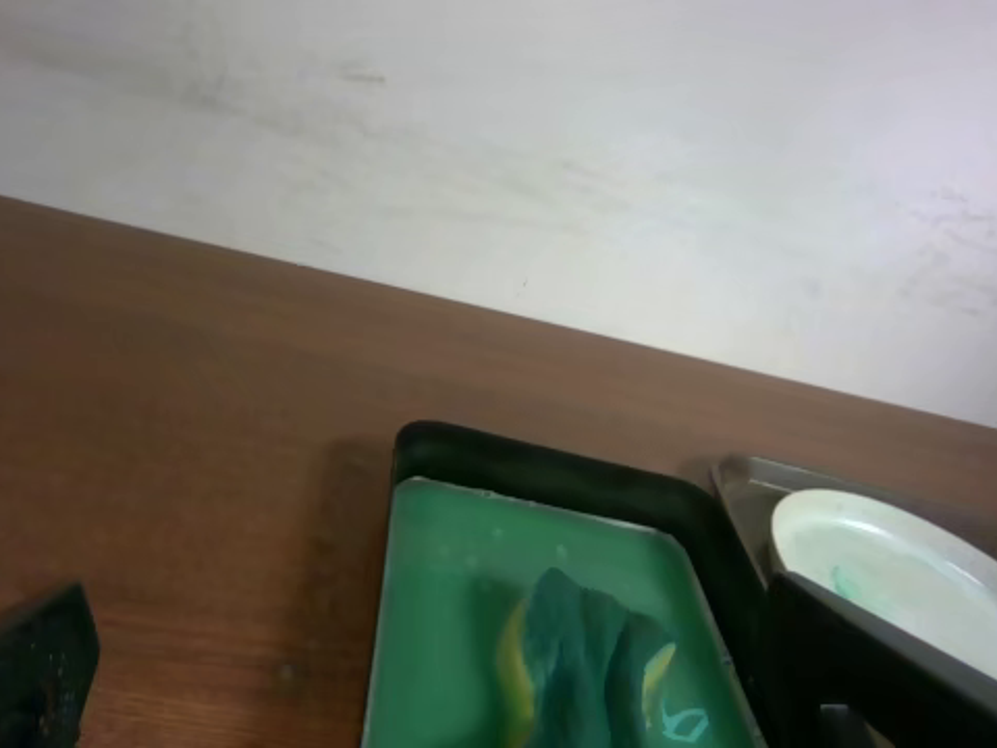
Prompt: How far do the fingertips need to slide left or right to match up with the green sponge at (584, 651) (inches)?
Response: Right: 2.5 inches.

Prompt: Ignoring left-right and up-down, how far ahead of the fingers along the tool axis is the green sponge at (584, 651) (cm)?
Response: Roughly 12.9 centimeters.

